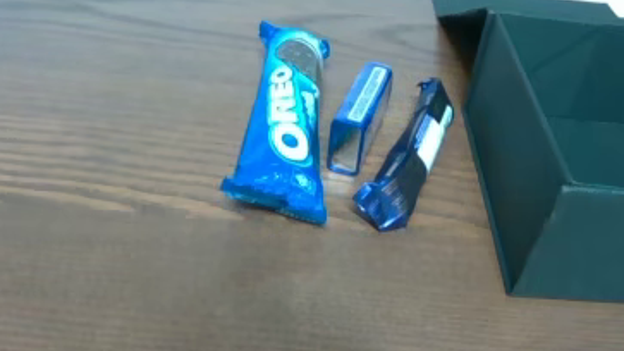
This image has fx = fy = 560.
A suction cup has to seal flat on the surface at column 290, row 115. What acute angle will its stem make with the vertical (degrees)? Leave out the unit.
9

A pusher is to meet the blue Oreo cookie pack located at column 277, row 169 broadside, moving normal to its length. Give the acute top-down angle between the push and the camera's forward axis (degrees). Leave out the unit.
86

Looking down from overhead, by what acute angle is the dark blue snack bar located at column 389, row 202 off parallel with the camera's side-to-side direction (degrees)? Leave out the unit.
64

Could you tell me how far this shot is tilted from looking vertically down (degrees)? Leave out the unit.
50

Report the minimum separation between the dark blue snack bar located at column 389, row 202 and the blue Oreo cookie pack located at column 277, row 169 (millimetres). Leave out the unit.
17

